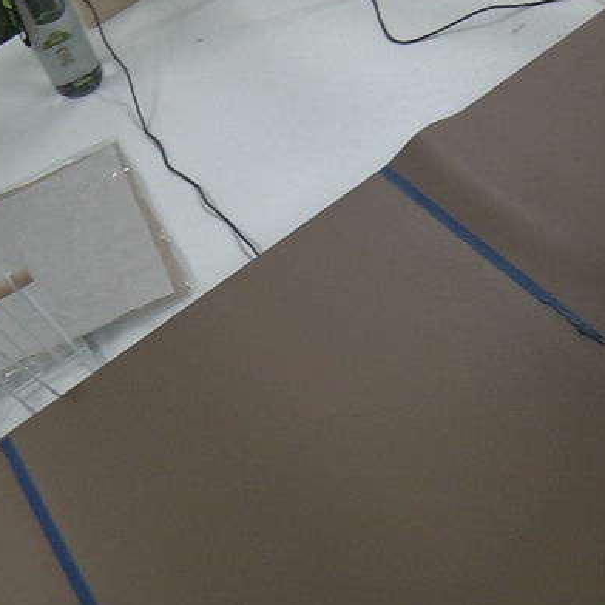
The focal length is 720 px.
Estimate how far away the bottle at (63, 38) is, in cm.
91.8
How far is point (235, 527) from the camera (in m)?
0.518
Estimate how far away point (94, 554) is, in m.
0.528
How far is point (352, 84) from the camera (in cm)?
86.8
